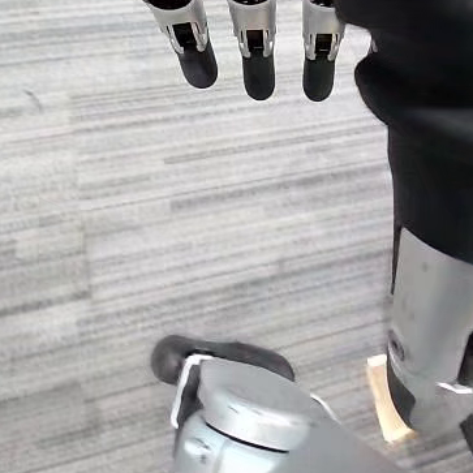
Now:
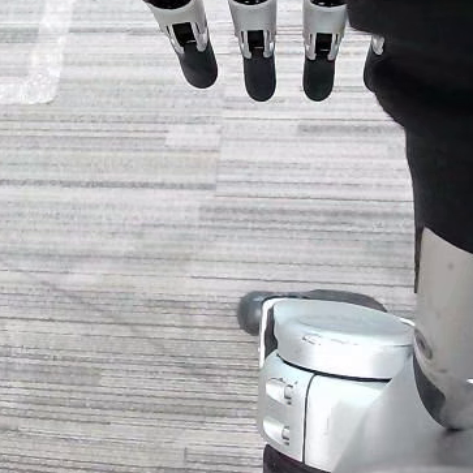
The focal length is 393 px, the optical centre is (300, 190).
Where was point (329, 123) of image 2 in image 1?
[202, 193]
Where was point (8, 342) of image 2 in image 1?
out of view
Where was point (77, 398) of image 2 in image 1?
out of view
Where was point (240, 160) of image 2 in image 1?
[113, 255]
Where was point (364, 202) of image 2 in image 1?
[253, 269]
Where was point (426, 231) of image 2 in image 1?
on the gripper
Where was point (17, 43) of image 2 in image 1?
out of view
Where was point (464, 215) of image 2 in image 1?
on the gripper
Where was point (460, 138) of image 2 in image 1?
on the gripper
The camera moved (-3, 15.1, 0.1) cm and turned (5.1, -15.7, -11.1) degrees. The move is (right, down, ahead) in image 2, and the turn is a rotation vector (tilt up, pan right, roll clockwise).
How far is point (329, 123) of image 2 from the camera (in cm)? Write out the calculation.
Match in image 1: (202, 193)
Lens distortion: small
Without the rotation = (202, 193) rotated by (-5.1, 15.7, 11.1) degrees = (309, 219)
Shift in y = 219 - 123 = 96 px
Pixels from centre = 219 - 190 = 29 px
Depth = (focal length · move down - pixels from centre · move ahead) / shift = (393 · 15.1 - 29 · 0.1) / 96 = (5934.3 - 2.9) / 96 = 5931.4 / 96 = 61.8 cm
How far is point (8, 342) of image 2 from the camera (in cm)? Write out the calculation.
Match in image 1: out of view, so can't triangulate
Depth ≈ 53.2 cm
